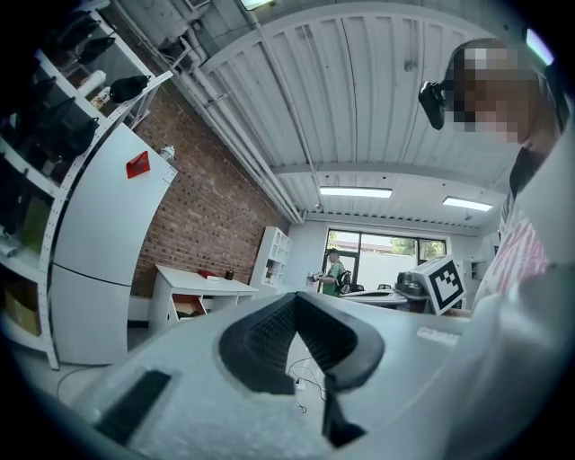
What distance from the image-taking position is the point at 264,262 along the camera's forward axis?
2588 millimetres

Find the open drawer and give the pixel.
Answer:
(184, 305)

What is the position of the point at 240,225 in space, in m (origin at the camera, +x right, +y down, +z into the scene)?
(-0.923, -0.021, 2.287)

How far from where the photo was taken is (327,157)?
6.842 feet

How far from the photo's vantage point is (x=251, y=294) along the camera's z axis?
171.4 cm

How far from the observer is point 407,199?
2408mm

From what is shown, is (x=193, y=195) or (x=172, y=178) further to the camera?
(x=193, y=195)

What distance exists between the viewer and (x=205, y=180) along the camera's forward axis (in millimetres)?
1568

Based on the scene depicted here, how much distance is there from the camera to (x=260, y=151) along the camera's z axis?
7.406ft

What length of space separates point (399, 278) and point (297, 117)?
6.606ft

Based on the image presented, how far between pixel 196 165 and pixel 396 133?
2650 millimetres

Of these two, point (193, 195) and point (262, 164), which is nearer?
point (193, 195)

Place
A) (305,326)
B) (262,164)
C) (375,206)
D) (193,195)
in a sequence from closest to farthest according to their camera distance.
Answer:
(305,326) < (193,195) < (262,164) < (375,206)

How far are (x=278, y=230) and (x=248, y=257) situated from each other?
0.838 m

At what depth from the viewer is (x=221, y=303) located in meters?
1.565

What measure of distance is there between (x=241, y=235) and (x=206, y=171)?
47.57 inches

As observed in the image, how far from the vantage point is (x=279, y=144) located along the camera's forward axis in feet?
6.685

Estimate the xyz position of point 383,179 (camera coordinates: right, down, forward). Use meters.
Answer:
(1.662, -0.883, 2.149)
